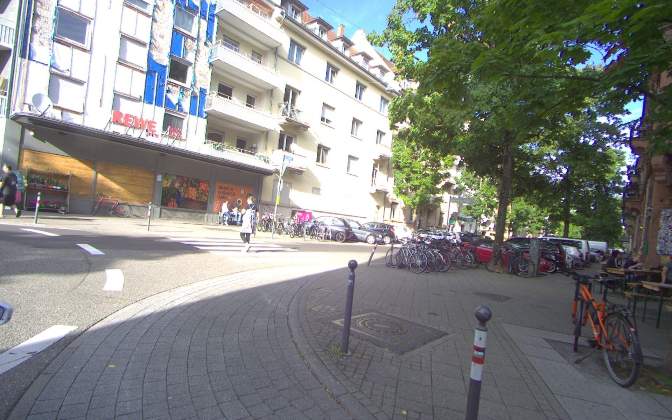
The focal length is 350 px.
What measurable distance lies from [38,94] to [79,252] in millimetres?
11107

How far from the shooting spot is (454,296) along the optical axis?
743 centimetres

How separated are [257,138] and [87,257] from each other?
698 inches

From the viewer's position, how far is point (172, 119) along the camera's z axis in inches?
746

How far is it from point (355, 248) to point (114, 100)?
13.6 meters

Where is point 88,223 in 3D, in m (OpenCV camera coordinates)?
(-9.35, 0.14, 12.95)

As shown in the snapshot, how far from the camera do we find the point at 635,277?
1075 cm

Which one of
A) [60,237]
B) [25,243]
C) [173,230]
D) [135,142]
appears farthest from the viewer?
[135,142]

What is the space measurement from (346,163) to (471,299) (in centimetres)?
2405

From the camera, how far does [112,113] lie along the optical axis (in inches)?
659

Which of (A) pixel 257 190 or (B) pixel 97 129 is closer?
(B) pixel 97 129

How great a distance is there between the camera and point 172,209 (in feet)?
62.8

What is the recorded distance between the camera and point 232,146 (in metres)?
23.1

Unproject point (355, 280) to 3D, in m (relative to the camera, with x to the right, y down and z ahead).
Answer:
(0.42, 1.39, 8.17)

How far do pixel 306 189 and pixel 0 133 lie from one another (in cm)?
1724

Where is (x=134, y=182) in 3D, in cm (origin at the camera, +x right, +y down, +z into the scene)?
(-1034, -178, 1755)

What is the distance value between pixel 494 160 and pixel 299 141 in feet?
47.5

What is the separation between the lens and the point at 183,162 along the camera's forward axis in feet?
63.5

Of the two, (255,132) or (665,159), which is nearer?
(665,159)

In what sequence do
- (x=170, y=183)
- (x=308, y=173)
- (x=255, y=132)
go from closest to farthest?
(x=170, y=183) → (x=255, y=132) → (x=308, y=173)

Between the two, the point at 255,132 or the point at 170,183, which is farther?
the point at 255,132

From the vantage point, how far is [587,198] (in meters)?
29.4

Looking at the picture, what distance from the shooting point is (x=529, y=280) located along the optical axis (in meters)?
11.9
